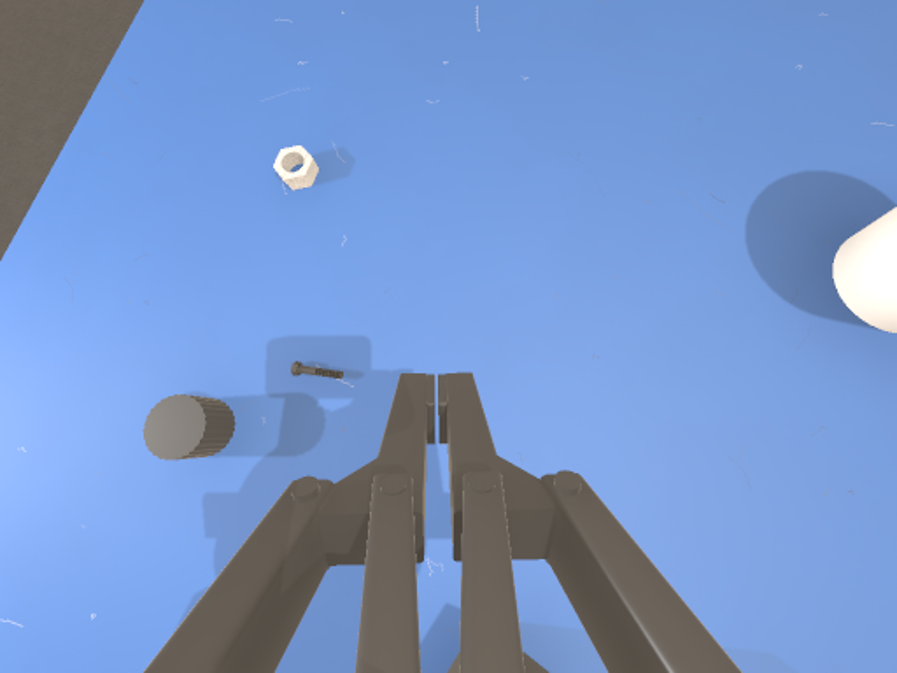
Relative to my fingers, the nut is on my left.
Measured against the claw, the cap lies left.
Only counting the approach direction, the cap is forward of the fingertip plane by 2.0 inches.
